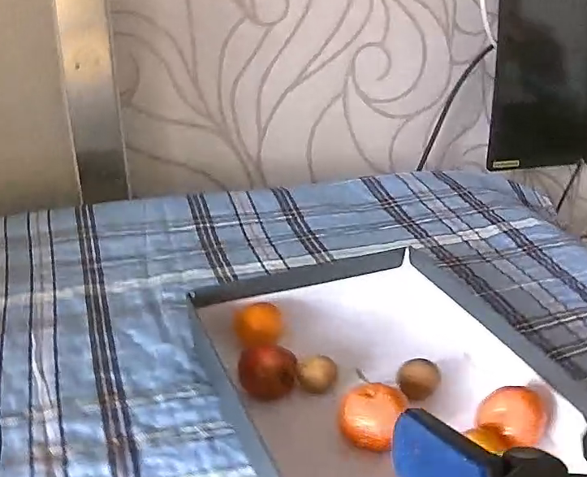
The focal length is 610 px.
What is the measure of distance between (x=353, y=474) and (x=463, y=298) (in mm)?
153

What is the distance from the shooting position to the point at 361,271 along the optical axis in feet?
1.498

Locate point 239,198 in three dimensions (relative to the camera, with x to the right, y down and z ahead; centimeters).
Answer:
(-5.3, -4.0, 60.8)

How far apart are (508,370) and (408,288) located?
0.371 feet

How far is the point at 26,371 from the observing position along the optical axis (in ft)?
1.265

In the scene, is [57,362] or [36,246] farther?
[36,246]

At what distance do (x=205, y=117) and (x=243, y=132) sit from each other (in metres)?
0.053

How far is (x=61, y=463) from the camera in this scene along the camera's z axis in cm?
31.4

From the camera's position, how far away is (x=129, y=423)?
347 millimetres

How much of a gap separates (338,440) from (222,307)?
0.131 m

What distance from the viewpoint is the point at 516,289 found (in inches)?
19.23

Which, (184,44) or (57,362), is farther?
(184,44)

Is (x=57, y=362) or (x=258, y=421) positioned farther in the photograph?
(x=57, y=362)

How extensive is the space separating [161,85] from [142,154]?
0.089m

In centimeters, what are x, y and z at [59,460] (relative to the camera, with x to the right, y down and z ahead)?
(-13.3, 12.8, 31.5)

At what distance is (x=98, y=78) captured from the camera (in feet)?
1.980

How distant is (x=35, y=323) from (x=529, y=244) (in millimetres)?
450

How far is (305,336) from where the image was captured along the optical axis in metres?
0.422

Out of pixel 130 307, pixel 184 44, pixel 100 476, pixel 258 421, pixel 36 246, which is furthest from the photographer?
pixel 184 44

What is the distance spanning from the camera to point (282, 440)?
332mm

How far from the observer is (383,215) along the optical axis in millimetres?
606

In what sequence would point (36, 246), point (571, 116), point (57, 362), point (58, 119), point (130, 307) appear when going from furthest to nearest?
1. point (571, 116)
2. point (58, 119)
3. point (36, 246)
4. point (130, 307)
5. point (57, 362)

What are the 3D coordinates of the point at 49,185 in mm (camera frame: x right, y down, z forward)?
(-272, -62, 644)
